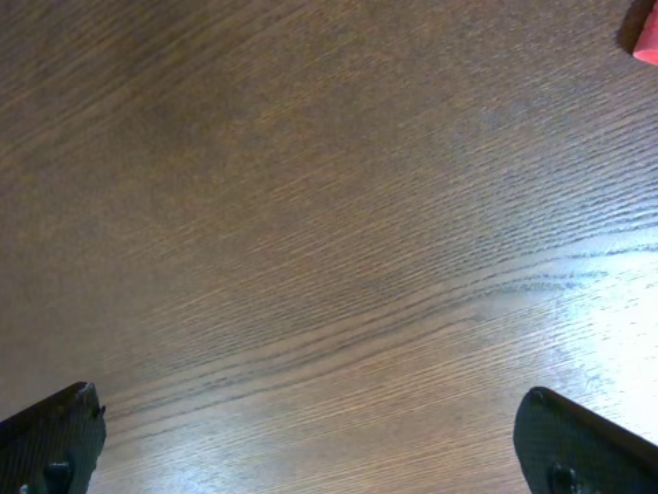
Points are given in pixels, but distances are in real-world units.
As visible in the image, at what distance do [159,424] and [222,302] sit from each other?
0.326 feet

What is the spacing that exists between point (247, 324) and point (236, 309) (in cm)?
1.1

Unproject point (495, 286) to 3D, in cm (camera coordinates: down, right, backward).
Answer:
(1.9, 8.2, -22.4)

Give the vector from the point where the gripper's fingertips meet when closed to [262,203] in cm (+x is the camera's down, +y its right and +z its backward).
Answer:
(-5.6, -2.9, -12.8)

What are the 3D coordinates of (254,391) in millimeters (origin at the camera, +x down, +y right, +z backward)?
(85, -44, -259)

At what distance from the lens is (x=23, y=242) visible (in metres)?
0.243

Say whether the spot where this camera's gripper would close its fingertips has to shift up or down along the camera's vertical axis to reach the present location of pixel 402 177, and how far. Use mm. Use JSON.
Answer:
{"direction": "up", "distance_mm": 67}

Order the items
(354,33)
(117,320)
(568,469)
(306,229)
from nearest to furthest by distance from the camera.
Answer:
(568,469) → (354,33) → (306,229) → (117,320)

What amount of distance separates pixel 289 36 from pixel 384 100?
0.051 metres

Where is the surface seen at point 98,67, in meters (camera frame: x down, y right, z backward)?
(-0.087, -0.112, -0.209)

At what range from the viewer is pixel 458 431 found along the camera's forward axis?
0.253 metres

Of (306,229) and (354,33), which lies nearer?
(354,33)

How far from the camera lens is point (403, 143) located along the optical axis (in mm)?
207

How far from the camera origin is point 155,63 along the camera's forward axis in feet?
0.677

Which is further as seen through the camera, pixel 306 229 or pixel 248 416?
pixel 248 416

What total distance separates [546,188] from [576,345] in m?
0.084

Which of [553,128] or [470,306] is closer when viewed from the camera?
[553,128]

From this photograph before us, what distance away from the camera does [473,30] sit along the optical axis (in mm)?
190

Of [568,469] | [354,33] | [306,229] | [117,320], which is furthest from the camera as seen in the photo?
[117,320]

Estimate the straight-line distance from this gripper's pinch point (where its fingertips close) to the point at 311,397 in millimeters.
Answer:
169

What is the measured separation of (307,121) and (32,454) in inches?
6.73

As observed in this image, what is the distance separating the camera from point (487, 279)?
0.224 metres

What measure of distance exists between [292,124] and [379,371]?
0.454 feet

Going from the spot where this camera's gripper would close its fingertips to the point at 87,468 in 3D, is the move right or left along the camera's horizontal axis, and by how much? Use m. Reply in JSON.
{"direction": "left", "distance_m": 0.045}

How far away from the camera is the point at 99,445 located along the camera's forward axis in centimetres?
9.4

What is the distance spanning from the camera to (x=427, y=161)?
209 millimetres

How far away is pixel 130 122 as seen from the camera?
21.6 centimetres
